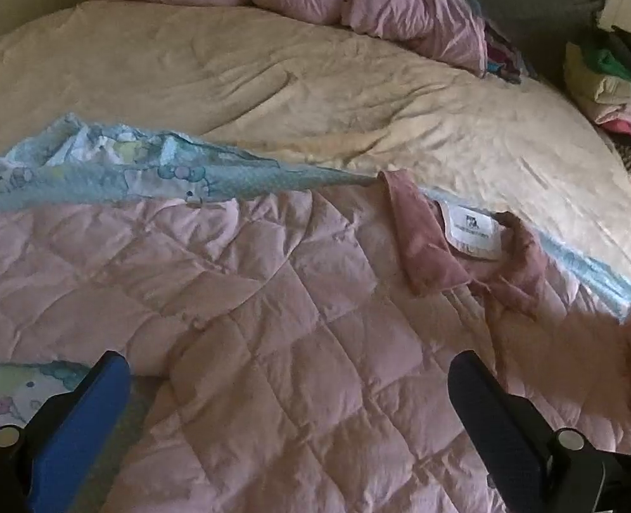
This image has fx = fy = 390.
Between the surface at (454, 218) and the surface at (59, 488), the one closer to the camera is the surface at (59, 488).
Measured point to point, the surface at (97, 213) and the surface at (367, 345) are 26.7cm apart.
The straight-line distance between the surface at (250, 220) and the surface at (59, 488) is 31.4cm.
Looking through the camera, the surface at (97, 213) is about 31.7cm away.
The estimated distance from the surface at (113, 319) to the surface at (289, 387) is 13.7cm.
